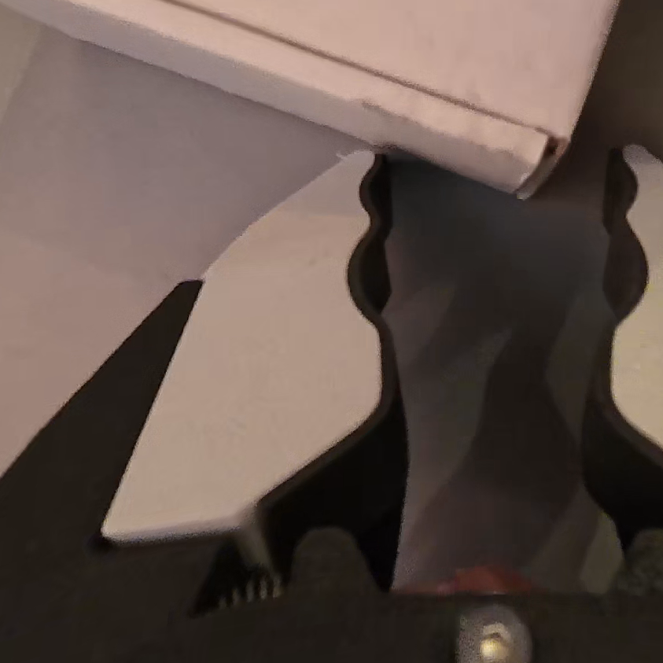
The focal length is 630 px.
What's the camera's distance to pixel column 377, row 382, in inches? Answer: 3.1 in
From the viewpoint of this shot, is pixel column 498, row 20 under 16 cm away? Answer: yes
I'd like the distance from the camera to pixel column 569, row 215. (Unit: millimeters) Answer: 137 mm
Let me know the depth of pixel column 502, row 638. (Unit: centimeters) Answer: 5.5 cm
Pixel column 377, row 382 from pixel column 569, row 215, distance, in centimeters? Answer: 8.2 cm
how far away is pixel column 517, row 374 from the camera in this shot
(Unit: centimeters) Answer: 14.4 cm
